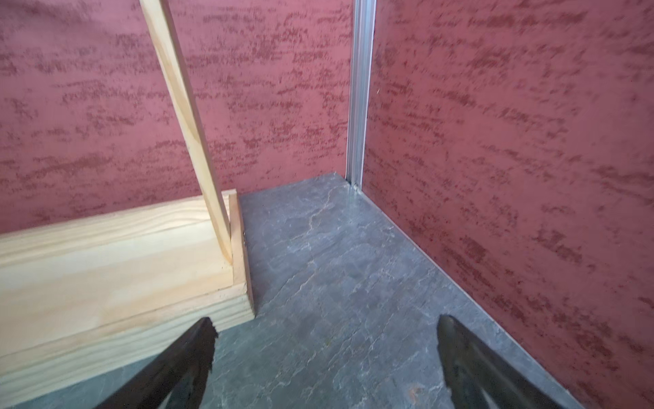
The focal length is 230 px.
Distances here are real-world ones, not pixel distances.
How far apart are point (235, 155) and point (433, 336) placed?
0.451 m

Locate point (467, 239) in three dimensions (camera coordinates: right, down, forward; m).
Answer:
(0.226, 0.056, 0.357)

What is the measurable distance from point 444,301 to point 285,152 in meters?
0.405

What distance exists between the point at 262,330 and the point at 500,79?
40.4 centimetres

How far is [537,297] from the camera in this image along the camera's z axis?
11.09 inches

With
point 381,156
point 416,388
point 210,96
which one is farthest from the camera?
point 381,156

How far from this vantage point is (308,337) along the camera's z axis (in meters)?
0.280

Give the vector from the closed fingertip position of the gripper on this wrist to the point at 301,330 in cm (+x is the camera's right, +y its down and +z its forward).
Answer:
(-2.8, 10.1, 19.2)

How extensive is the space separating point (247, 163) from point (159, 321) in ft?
1.058

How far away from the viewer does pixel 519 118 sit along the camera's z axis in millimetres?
260

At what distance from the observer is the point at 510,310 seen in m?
0.317

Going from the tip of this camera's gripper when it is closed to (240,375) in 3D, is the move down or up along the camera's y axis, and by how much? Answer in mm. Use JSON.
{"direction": "down", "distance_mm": 127}

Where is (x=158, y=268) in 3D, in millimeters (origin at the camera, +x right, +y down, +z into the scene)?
(-257, 100, 359)

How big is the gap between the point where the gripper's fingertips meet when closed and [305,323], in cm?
22.3

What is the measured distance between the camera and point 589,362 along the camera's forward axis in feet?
0.812

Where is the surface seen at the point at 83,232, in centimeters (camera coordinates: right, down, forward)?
(-39.9, 5.0, 38.1)

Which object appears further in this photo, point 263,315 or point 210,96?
point 210,96

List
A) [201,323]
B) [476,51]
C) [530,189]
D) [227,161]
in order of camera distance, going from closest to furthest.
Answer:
[201,323], [530,189], [476,51], [227,161]

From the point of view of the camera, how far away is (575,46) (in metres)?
0.209

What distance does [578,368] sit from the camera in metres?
0.258

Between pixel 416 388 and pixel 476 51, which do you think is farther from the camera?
pixel 476 51

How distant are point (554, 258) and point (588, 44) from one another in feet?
0.653

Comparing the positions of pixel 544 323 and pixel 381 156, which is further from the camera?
pixel 381 156

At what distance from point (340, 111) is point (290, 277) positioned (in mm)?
372

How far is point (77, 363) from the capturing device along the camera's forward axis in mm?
235

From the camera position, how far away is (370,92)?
506mm

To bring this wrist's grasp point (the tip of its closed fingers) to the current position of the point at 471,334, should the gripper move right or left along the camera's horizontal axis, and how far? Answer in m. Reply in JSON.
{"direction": "right", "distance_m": 0.051}
